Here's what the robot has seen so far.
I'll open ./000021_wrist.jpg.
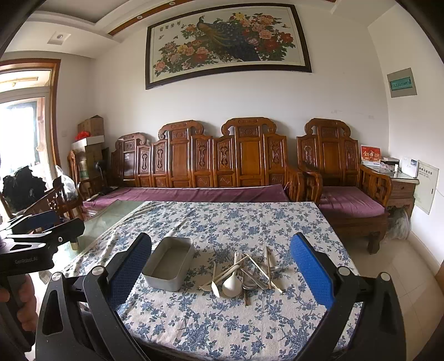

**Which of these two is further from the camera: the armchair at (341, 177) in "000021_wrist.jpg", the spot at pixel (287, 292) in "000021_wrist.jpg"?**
the armchair at (341, 177) in "000021_wrist.jpg"

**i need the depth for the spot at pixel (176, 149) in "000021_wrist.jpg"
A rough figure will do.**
1.7m

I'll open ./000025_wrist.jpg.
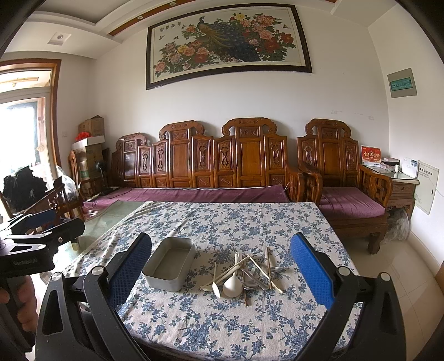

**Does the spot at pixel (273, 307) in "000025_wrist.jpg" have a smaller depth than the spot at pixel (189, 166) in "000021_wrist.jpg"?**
yes

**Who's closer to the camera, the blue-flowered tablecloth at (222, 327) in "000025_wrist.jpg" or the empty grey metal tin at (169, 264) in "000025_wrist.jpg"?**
the blue-flowered tablecloth

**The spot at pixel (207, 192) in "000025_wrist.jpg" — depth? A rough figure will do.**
1.5m

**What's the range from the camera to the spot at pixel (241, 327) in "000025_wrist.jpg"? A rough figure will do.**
0.3m

